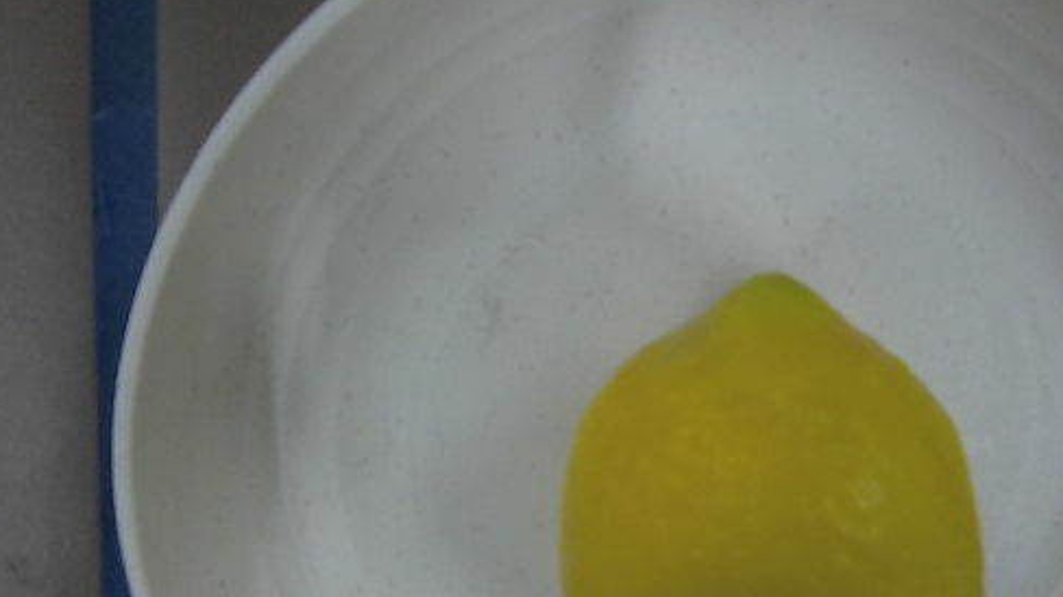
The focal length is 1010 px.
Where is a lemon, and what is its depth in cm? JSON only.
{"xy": [770, 543], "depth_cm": 12.3}
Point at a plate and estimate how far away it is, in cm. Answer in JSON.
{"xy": [678, 68], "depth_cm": 16.4}
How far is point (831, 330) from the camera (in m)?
0.140
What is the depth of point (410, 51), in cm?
14.9
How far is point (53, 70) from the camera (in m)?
0.158
